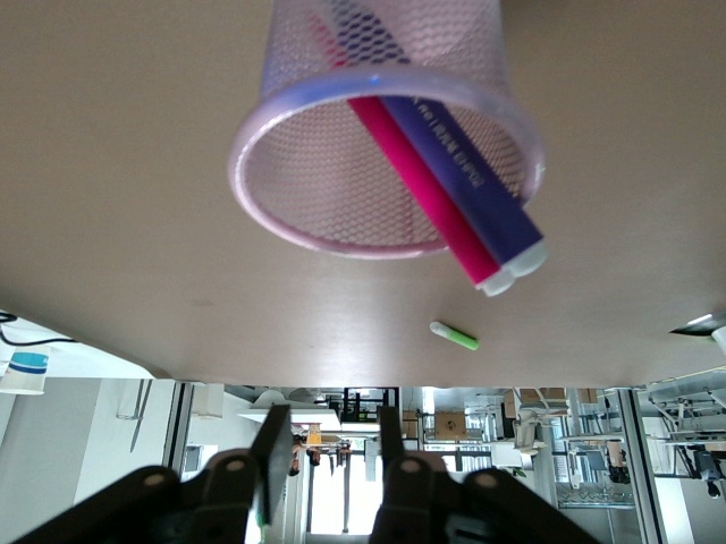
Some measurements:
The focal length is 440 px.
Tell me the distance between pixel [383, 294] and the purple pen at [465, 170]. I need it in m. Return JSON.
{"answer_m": 0.365}

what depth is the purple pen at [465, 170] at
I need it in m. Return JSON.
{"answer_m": 0.129}

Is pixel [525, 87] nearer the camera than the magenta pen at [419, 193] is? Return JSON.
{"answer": false}

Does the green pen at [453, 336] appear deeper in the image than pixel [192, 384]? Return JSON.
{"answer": false}

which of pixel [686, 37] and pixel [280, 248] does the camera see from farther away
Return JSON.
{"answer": "pixel [280, 248]"}

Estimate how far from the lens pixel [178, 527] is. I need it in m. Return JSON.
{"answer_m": 0.104}

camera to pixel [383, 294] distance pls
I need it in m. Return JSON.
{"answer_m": 0.490}

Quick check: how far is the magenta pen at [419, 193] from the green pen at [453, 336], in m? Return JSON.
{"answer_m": 0.507}

